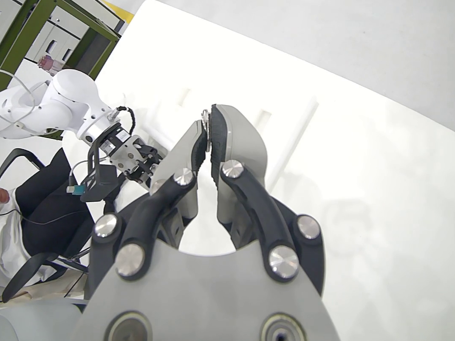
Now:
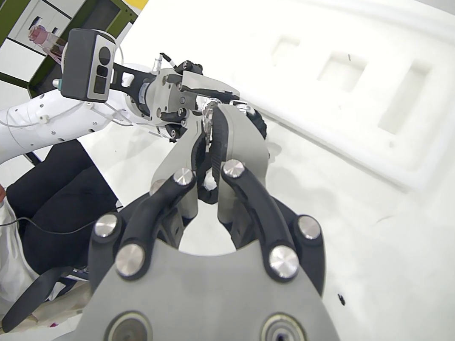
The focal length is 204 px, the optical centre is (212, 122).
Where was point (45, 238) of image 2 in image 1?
[38, 229]
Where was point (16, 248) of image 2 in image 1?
[17, 236]
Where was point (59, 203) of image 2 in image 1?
[50, 202]
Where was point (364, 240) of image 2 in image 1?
[228, 240]
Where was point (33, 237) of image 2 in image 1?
[30, 228]
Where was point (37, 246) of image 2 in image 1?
[32, 235]
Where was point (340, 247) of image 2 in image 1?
[212, 244]
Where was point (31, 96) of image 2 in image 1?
hidden
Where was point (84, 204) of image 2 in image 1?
[68, 203]
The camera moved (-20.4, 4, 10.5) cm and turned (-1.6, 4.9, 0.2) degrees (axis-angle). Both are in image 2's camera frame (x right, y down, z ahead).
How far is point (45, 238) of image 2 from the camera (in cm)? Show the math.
In image 1: (38, 229)
Lens distortion: too large to triangulate
Depth by eye: about 53.5 cm
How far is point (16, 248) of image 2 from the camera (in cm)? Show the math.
In image 1: (17, 236)
Lens distortion: too large to triangulate
Depth by eye: about 52.2 cm
